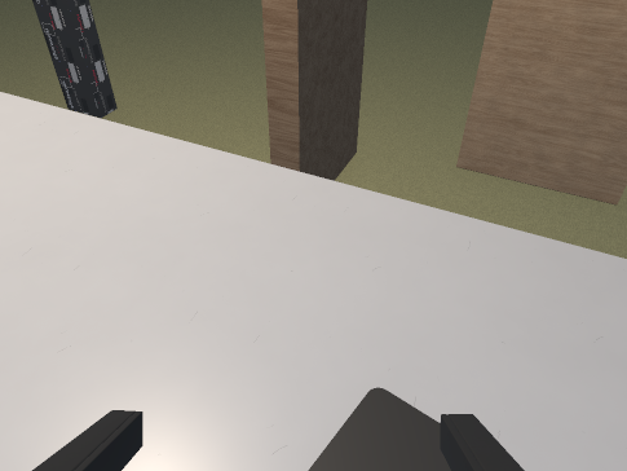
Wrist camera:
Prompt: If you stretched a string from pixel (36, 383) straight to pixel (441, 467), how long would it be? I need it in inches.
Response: around 11.2 in

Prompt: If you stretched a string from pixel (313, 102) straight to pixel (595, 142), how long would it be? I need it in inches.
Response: around 33.5 in

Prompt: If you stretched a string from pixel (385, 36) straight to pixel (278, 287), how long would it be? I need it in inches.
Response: around 101.2 in

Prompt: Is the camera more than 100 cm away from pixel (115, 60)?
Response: yep

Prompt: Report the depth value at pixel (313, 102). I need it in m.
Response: around 1.300 m

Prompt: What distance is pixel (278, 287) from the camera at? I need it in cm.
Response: around 43.5 cm

